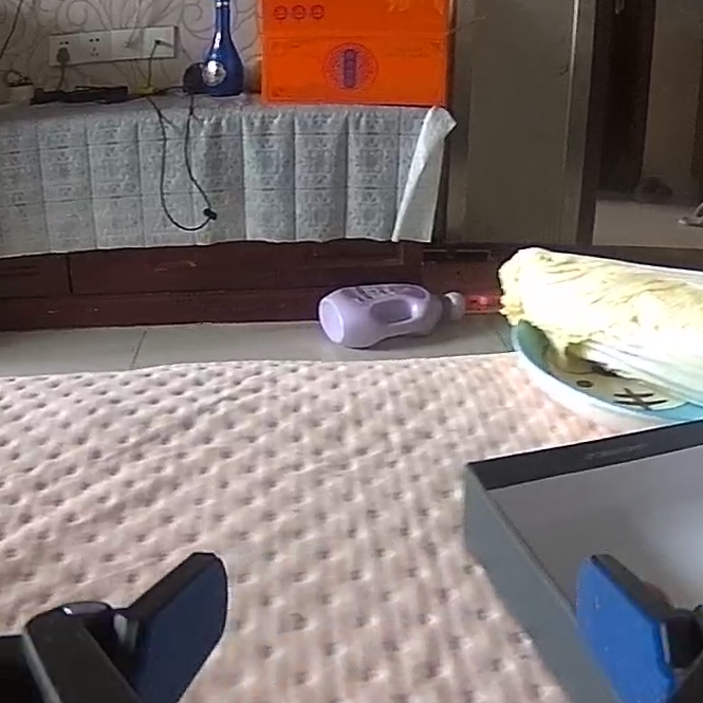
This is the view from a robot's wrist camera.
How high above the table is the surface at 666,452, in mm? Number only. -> 29
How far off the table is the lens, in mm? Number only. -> 227
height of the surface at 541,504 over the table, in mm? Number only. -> 18
